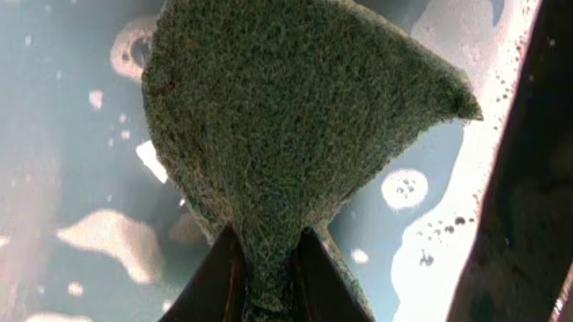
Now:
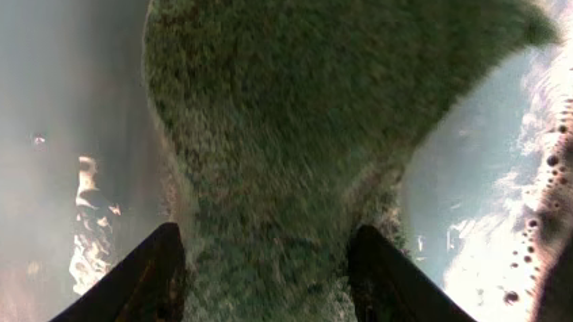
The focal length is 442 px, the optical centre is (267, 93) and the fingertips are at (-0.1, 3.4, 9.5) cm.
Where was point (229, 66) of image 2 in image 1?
[205, 131]
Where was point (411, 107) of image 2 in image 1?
[353, 168]
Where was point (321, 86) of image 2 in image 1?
[276, 155]
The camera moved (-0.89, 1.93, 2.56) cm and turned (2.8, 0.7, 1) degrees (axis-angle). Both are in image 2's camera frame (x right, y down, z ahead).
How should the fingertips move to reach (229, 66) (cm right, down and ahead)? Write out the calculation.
Match in image 1: (205, 131)
Lens distortion: small
With the camera's turn undone = (205, 131) rotated by (-2.8, -0.7, -1) degrees = (200, 154)
Disparity in y = 154 - 66 = 88 px
Pixels from centre = 154 - 93 = 61 px
Depth = (focal length * move down - pixels from centre * move ahead) / disparity = (442 * 1.93 - 61 * 2.56) / 88 = (853.06 - 156.16) / 88 = 696.9 / 88 = 7.9 cm
Right of the camera = (x - centre x) * depth / focal length = (229 - 267) * 7.9 / 442 = -0.7 cm
Down from the camera = (y - centre y) * depth / focal length = (66 - 93) * 7.9 / 442 = -0.5 cm
From the fingertips = (right, down, depth) - fingertips = (-0.7, -0.5, 7.9) - (-0.1, 3.4, 9.5) = (-0.6, -3.9, -1.6) cm
Would the fingertips close on that exact spot? no
